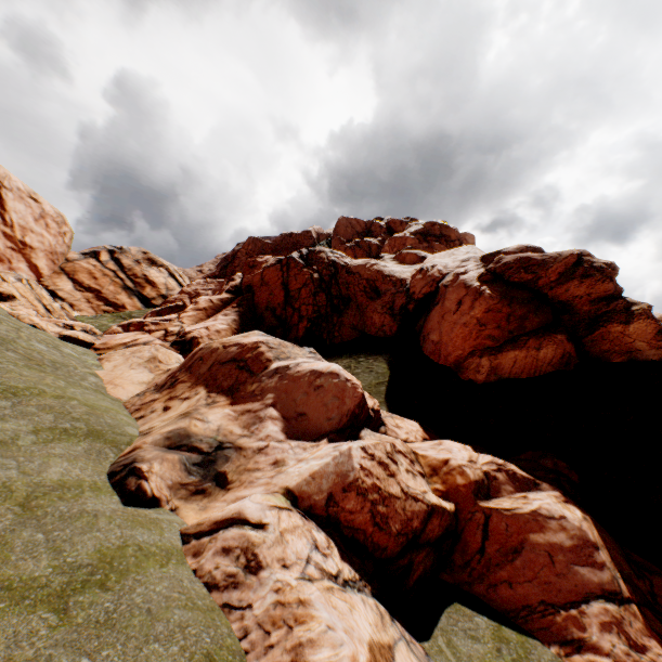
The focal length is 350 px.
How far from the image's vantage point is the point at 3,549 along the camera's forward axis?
6.96 metres

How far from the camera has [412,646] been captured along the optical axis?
30.8ft

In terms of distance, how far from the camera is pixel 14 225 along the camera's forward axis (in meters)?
41.1

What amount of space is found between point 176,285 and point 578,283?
55.6m

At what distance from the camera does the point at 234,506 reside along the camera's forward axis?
9897 millimetres

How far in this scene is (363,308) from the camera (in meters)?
37.4

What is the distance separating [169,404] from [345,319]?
2292 cm

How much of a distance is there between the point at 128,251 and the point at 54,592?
64.1 m

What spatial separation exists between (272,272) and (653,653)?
37.3m

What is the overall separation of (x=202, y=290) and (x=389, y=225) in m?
40.2

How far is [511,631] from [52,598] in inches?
502

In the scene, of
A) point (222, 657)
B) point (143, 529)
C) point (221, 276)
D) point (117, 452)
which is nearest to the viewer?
point (222, 657)

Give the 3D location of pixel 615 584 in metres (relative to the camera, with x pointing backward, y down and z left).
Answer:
(-11.81, 8.63, -9.73)

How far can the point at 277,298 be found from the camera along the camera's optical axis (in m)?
38.0

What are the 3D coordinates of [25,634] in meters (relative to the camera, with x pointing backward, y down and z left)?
(-5.75, 4.93, 4.96)

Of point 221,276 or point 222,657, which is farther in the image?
point 221,276

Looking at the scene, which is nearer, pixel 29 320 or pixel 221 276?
pixel 29 320

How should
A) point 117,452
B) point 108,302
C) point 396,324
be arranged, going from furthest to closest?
point 108,302 > point 396,324 > point 117,452

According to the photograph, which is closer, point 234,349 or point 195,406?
point 195,406

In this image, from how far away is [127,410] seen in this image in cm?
1763

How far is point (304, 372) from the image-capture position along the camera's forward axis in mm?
15827

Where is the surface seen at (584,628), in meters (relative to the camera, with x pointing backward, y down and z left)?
(-10.83, 9.29, -7.92)

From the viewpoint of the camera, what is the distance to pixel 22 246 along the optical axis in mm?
41895
